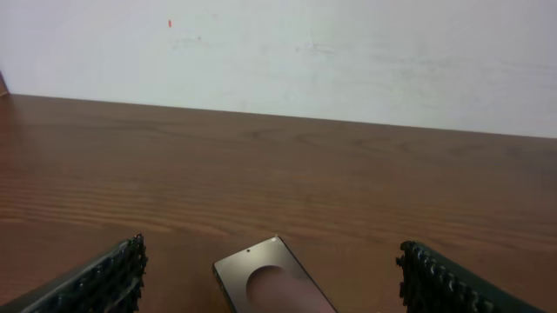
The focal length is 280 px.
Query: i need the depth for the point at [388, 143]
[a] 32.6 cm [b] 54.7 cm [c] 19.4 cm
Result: b
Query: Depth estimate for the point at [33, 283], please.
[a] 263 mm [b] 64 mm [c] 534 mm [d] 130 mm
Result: a
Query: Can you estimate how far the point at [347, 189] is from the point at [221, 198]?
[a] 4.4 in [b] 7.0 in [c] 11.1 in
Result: b
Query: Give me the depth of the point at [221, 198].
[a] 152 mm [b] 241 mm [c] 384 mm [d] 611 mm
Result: c
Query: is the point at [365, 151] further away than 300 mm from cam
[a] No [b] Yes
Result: b
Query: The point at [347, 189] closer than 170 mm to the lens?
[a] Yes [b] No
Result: b
